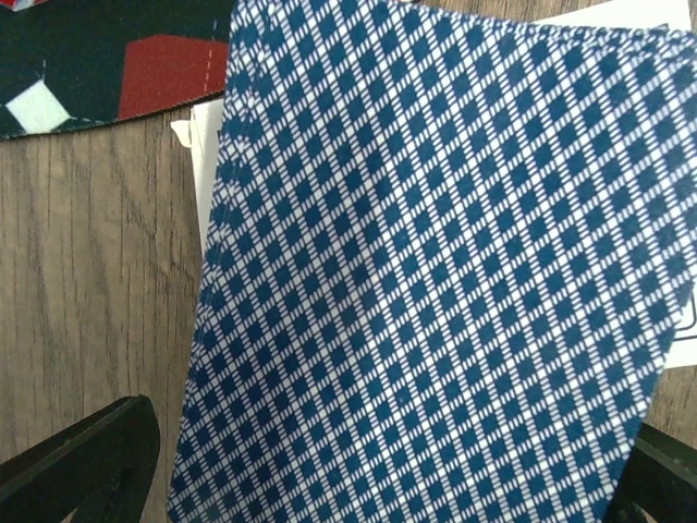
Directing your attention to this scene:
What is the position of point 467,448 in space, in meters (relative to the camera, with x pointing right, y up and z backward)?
(0.017, -0.027, -0.063)

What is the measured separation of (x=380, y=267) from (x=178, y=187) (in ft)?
0.217

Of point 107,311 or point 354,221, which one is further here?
point 107,311

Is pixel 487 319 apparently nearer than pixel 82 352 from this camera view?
Yes

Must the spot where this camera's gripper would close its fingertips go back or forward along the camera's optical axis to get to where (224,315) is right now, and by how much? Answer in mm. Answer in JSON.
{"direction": "back", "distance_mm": 29}

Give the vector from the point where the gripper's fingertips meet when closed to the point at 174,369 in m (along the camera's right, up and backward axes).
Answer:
(-0.047, 0.008, -0.014)

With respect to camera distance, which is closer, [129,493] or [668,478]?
[668,478]

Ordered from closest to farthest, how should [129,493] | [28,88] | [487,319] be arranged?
[487,319], [129,493], [28,88]

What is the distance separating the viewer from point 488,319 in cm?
6.0

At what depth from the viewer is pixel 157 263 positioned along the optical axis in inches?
4.21

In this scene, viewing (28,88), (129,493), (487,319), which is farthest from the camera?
(28,88)

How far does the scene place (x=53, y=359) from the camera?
114 mm

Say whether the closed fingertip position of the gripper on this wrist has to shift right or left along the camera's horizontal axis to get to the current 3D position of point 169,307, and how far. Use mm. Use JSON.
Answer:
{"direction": "left", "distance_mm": 47}

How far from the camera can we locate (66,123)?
0.341 feet

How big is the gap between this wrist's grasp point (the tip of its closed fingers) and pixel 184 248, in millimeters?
58

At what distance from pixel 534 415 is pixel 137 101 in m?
0.106

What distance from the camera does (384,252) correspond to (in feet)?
0.201

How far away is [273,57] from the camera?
2.38 inches

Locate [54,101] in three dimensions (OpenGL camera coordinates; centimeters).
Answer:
(-7.3, 4.0, -10.4)

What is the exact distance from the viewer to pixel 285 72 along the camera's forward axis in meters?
0.061

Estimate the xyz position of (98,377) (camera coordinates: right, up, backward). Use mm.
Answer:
(-68, -30, -113)

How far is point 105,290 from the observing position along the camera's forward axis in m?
0.110

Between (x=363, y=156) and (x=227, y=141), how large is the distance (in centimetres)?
2.1

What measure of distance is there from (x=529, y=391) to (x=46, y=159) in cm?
12.3

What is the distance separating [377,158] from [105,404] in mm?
102

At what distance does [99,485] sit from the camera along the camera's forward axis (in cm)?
7.5

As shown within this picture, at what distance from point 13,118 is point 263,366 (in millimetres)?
97
